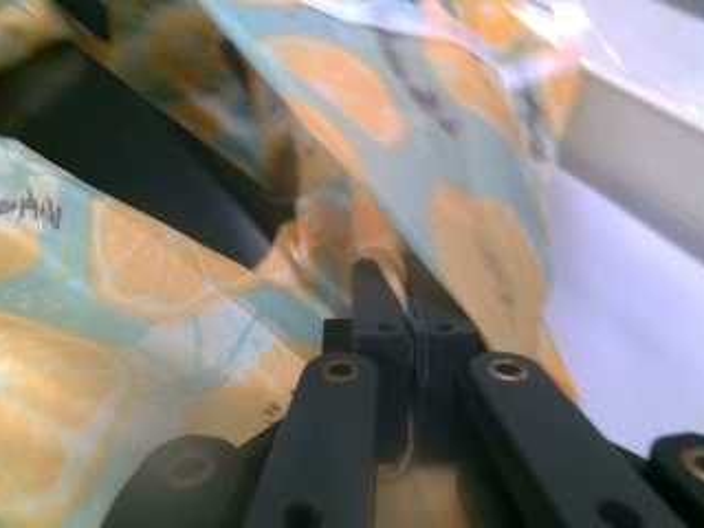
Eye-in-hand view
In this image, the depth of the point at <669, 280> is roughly 16.3 cm.
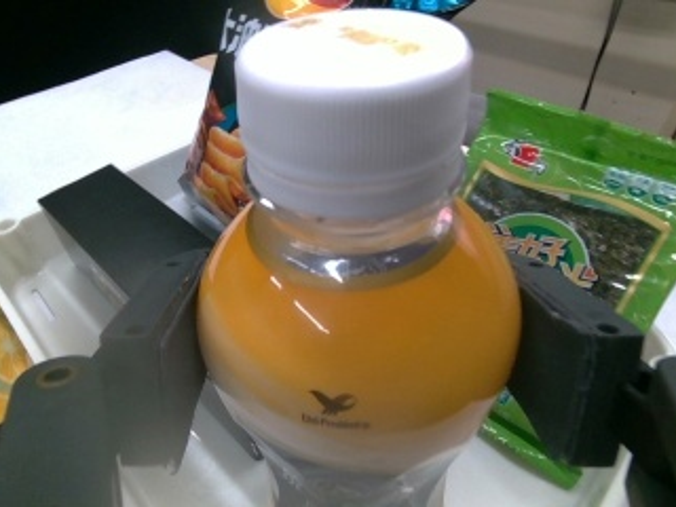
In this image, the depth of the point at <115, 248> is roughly 21.9 cm.
